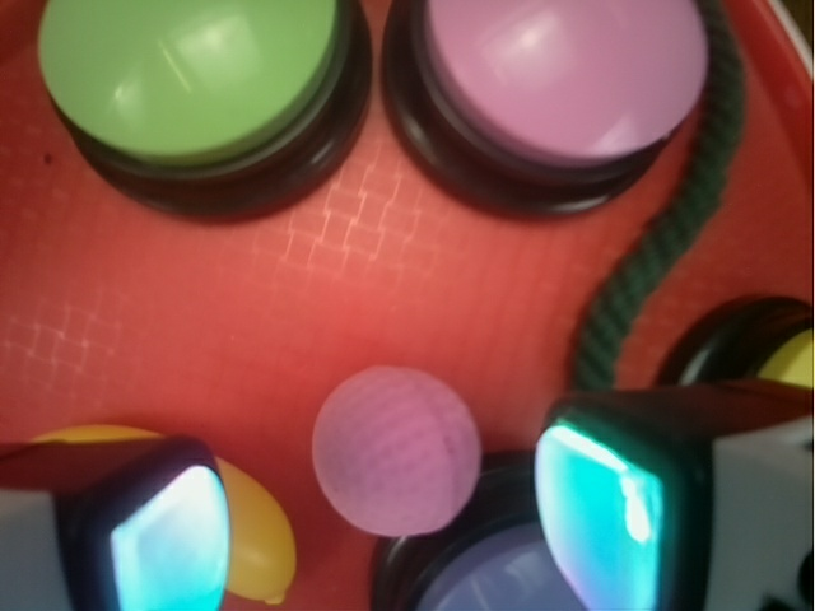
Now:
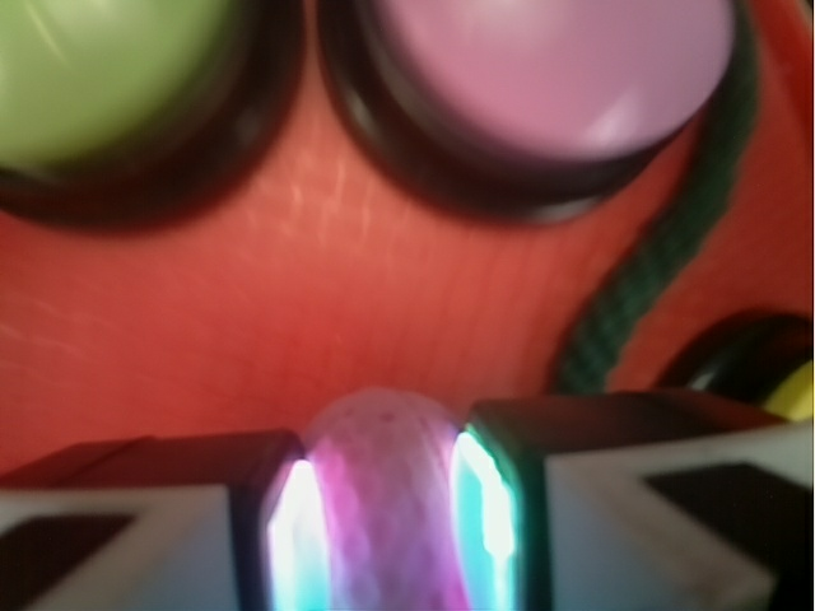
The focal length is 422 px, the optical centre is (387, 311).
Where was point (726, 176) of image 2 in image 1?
[717, 178]
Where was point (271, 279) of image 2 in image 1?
[341, 263]
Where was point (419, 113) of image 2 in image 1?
[463, 129]
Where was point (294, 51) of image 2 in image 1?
[363, 86]
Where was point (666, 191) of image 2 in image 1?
[667, 193]
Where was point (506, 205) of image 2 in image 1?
[530, 202]
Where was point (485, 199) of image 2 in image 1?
[514, 197]
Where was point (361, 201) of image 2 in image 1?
[413, 202]
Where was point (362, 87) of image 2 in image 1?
[417, 111]
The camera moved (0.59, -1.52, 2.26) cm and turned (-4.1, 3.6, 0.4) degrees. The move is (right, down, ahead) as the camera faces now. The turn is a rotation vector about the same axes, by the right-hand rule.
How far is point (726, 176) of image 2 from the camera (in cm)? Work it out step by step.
Same point in image 1: (717, 178)
Lens distortion: too large to triangulate
Depth ≈ 10.1 cm
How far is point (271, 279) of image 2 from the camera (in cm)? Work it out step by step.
Same point in image 1: (341, 263)
Lens distortion: small
Without the rotation = (341, 263) rotated by (4.1, -3.6, -0.4) degrees = (313, 232)
Parallax in y = 232 - 279 = -47 px
Pixels from centre = 232 - 311 = -79 px
Depth = (focal length * move down - pixels from centre * move ahead) / parallax = (422 * (-1.52) - (-79) * 2.26) / (-47) = (-641.44 - (-178.54)) / (-47) = -462.9 / (-47) = 9.8 cm
